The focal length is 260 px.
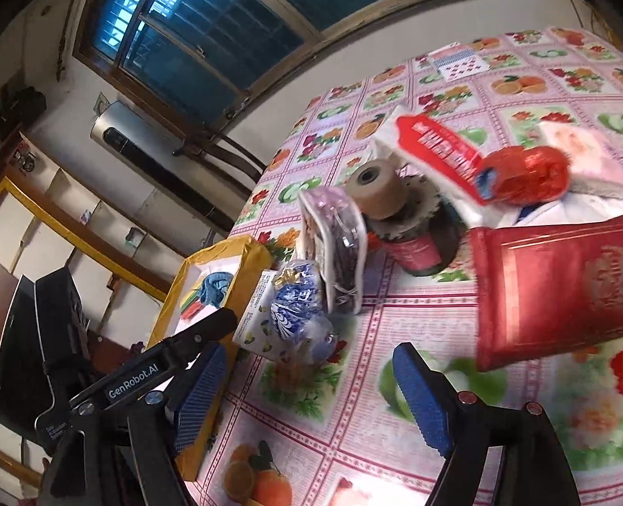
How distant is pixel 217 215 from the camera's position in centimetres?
195.0

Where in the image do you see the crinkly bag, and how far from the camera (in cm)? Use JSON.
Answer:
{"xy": [298, 309], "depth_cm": 18.4}

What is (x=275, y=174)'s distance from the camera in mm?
491

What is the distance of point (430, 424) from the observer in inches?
2.60

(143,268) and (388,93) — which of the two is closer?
(388,93)

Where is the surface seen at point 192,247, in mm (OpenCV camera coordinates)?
(-1048, -60, 2146)

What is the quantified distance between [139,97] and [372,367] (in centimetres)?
235.0

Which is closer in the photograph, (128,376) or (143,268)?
(128,376)

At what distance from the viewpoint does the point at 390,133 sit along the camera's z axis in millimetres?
153

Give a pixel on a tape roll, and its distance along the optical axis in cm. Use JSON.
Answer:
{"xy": [379, 190], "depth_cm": 13.7}

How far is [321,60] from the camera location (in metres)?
1.100

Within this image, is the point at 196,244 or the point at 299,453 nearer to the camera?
the point at 299,453

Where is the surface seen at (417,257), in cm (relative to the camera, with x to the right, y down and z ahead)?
(7.3, 0.2, 16.9)

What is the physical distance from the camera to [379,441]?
0.434 feet

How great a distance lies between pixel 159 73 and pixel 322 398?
229.9 centimetres

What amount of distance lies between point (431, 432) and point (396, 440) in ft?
0.282

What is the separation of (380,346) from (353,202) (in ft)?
0.343

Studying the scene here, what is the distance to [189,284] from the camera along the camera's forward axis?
0.451m

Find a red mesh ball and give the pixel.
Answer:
[525,173]

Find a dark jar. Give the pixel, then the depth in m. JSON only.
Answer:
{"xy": [415, 250], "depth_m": 0.164}

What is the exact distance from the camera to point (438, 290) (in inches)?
6.83
